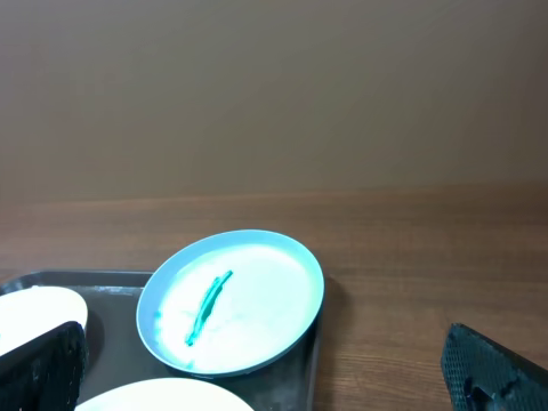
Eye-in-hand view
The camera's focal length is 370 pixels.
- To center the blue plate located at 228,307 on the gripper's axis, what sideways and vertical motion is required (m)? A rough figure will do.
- 0.04 m left and 0.17 m down.
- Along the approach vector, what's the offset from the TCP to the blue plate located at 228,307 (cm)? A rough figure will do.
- Approximately 22 cm.
